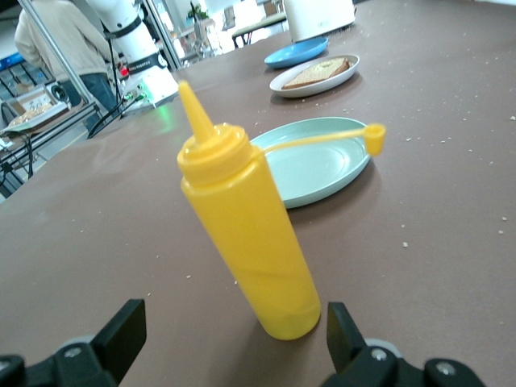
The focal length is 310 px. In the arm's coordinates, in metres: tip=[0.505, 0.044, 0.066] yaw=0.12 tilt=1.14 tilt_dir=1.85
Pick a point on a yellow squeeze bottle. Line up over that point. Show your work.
Yellow squeeze bottle: pixel (228, 185)
Where the gripper would land: (281, 377)
Offset right in the image ≈ 0.017 m, ignoring height (the point only appears left of the landing spot because of the viewpoint)
Offset up in the image ≈ 0.022 m
Image right, in the arm's axes = (cos(yaw), sin(yaw)) = (cos(0.12), sin(0.12)) = (0.993, 0.120)
Image up, in the arm's axes = (-sin(yaw), cos(yaw)) = (-0.120, 0.993)
Move = offset right · image right + offset up · image up = 0.017 · (0.993, 0.120) + 0.022 · (-0.120, 0.993) = (0.014, 0.024) m
Target = tip + move = (0.505, 0.044) + (0.014, 0.024) = (0.519, 0.068) m
Distance to move = √(0.014² + 0.024²) = 0.028 m
Already lined up (within 0.02 m)? 0.028 ≥ 0.02, so no
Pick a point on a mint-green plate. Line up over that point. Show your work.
Mint-green plate: pixel (310, 172)
Where the gripper would land: (281, 377)
Offset right in the image ≈ 0.056 m
Offset up in the image ≈ 0.232 m
Image right, in the arm's axes = (cos(yaw), sin(yaw)) = (cos(0.12), sin(0.12)) = (0.993, 0.120)
Image up, in the arm's axes = (-sin(yaw), cos(yaw)) = (-0.120, 0.993)
Move = offset right · image right + offset up · image up = 0.056 · (0.993, 0.120) + 0.232 · (-0.120, 0.993) = (0.028, 0.237) m
Target = tip + move = (0.505, 0.044) + (0.028, 0.237) = (0.533, 0.281) m
Distance to move = √(0.028² + 0.237²) = 0.239 m
Already lined up (within 0.02 m)? 0.239 ≥ 0.02, so no
